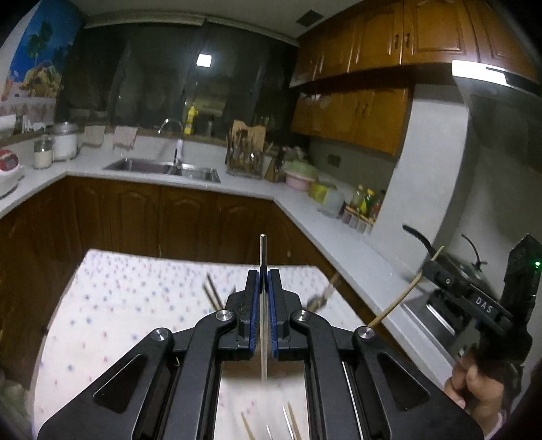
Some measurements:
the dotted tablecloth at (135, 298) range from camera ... 40 cm
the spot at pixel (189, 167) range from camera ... 156 cm
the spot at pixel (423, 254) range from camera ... 66 cm
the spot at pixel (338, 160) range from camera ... 159 cm
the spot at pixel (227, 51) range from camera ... 143 cm
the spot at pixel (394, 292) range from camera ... 59 cm
